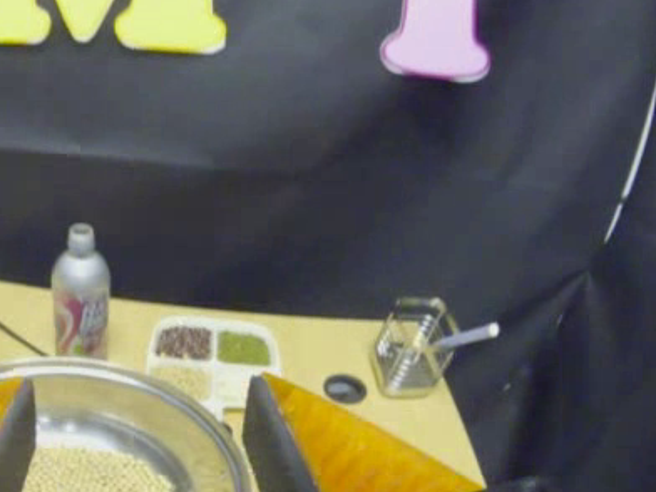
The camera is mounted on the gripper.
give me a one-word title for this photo tabletop
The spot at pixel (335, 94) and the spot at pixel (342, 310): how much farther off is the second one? 19.0 cm
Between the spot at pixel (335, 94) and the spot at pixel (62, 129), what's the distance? 38.7 cm
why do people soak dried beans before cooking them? soaking softens them so they cook faster and more evenly.
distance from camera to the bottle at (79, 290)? 51.6 cm
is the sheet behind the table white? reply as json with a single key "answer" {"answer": "no"}
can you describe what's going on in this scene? a light wooden table sits in front of a black sheet with colorful letters on it. on the table there's a silvery bottle, a white divided tray holding small grains or beans, a clear holder with a white stick-like thing in it, and a big metal bowl with pale beans or grains. orange and dark gripper parts poke in from the bottom edge.
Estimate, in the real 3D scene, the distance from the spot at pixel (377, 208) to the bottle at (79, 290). 46.9 cm
